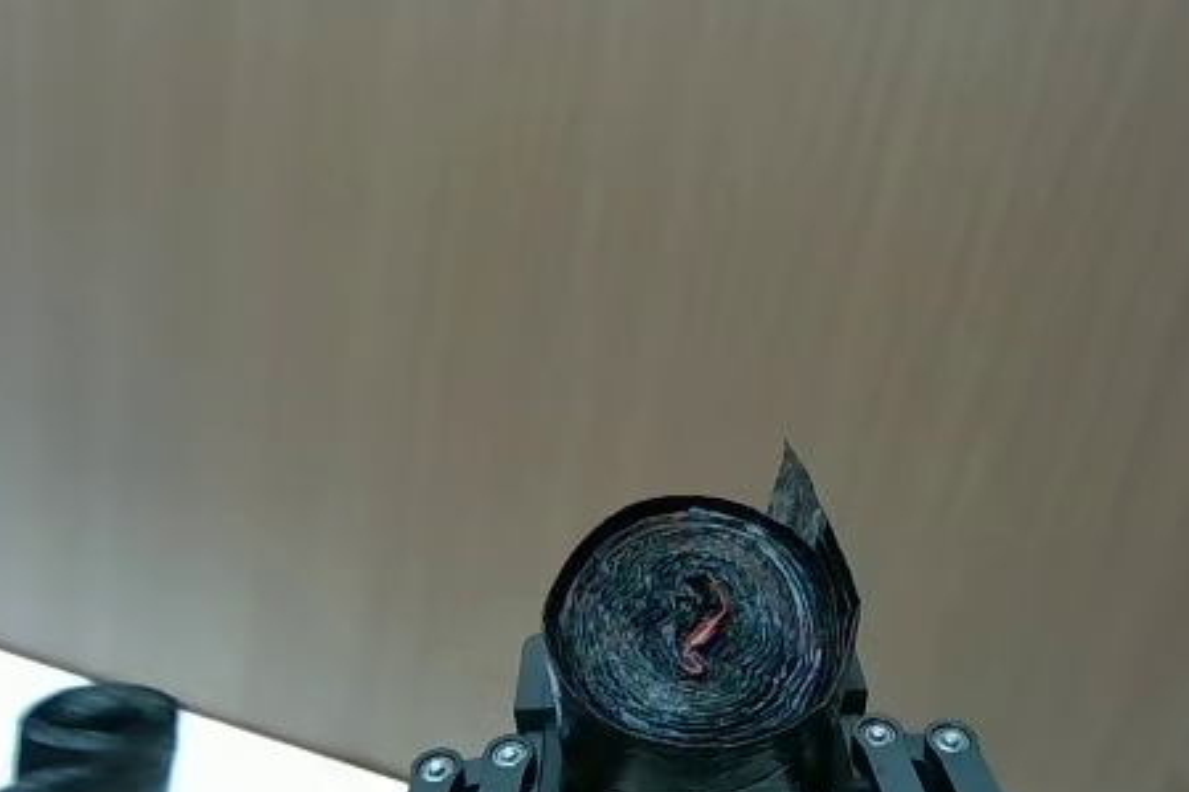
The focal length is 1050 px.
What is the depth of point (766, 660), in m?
0.125
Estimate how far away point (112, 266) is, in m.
0.479
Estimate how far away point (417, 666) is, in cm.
50.9
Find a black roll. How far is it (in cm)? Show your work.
Position in the image: (700, 615)
Endpoints: (558, 685), (847, 654)
Size in pixels = sqrt((847 - 558)^2 + (685 - 654)^2) = 291 px
Real size ≈ 3.5 cm
Depth = focal length * real size / size in pixels = 1050 * 3.5 / 291 = 12.6 cm
